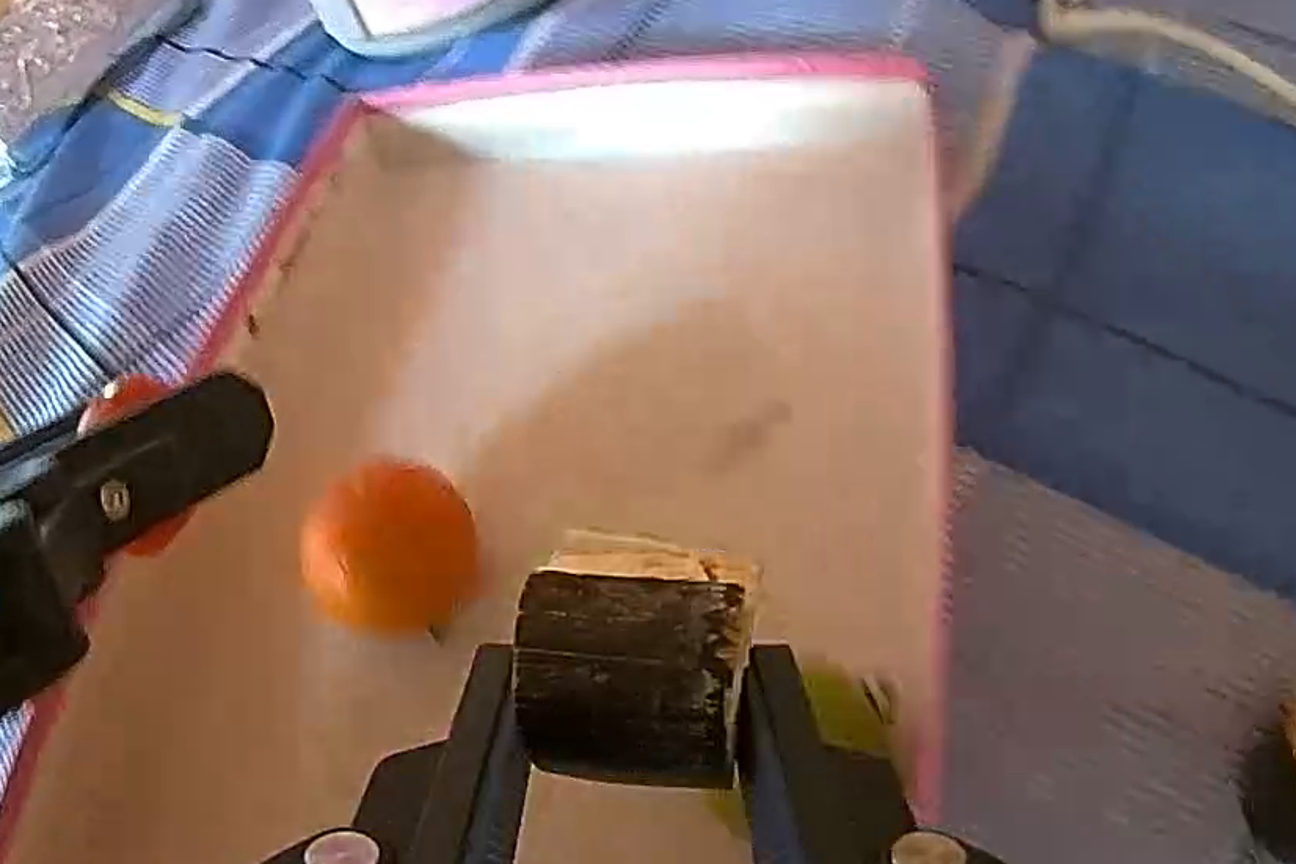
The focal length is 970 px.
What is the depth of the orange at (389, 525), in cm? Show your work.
Actual size ≈ 3.6 cm
Edge pixels: (389, 460), (389, 632)
Size in the image = 632 - 460 = 172 px
Distance from the camera = focal length * actual size / size in the image = 970 * 3.6 / 172 = 20.3 cm
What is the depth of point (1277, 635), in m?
0.166
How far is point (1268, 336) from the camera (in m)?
0.207
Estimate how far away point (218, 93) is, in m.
0.418
